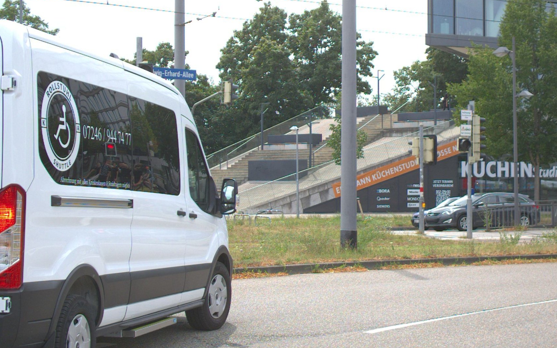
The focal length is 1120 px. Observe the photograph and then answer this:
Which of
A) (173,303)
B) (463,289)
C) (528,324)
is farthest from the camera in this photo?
(463,289)

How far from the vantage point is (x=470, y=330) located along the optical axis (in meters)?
12.1

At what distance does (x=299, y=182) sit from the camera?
214 feet

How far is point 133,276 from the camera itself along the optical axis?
864 cm

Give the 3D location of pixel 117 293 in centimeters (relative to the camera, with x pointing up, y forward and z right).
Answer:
(-86, 817, -117)

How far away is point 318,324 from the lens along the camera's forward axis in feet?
40.4

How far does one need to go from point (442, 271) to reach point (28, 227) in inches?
515

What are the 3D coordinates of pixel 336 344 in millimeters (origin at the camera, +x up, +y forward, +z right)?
(-1642, 10883, 567)

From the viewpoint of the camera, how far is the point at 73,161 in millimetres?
7350

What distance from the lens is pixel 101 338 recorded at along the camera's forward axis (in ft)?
26.5

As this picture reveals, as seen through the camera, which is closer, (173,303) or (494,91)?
(173,303)

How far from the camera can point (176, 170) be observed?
32.1 feet

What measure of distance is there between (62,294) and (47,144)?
1002 mm

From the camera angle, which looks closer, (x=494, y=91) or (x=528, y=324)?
(x=528, y=324)

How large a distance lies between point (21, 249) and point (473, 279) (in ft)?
39.2

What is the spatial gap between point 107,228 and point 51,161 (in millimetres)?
1071

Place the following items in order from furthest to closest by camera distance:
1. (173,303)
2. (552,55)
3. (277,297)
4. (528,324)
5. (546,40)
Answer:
(546,40) → (552,55) → (277,297) → (528,324) → (173,303)

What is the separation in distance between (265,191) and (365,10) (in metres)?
42.8

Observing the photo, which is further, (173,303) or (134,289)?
(173,303)

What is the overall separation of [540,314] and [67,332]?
7684 millimetres

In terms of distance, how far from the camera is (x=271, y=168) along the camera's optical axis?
67574mm

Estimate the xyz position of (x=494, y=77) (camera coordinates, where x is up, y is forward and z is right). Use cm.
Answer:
(431, 5059, 971)

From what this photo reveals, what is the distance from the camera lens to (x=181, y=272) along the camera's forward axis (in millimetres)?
9860
